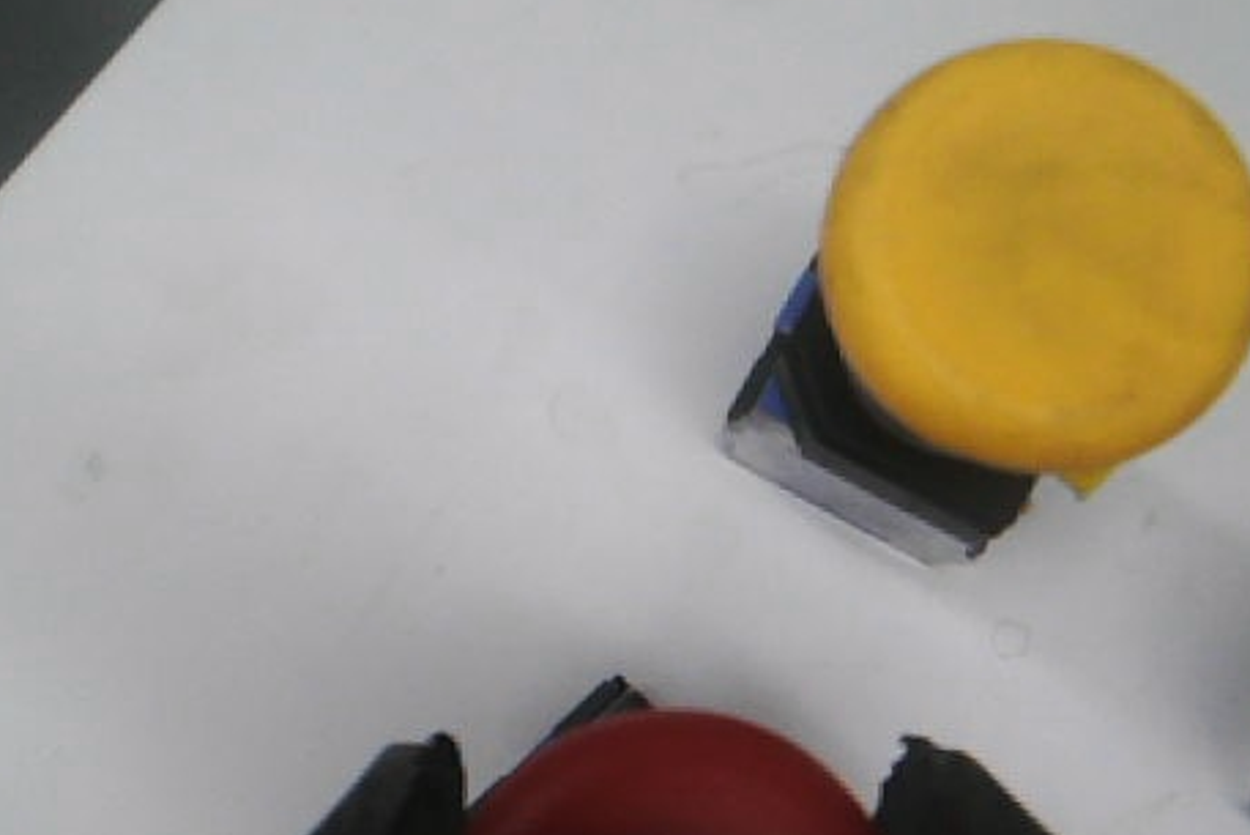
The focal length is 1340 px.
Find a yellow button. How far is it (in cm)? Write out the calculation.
Pixel: (1043, 264)
Opposite edges: (993, 465), (1097, 48)
Size in the image = sqrt((1097 - 993)**2 + (465 - 48)**2) = 430 px
Real size ~ 3.7 cm
Distance = focal length * real size / size in the image = 1340 * 3.7 / 430 = 11.5 cm
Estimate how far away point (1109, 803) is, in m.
0.182
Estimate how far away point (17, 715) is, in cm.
17.8
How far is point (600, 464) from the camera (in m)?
0.185
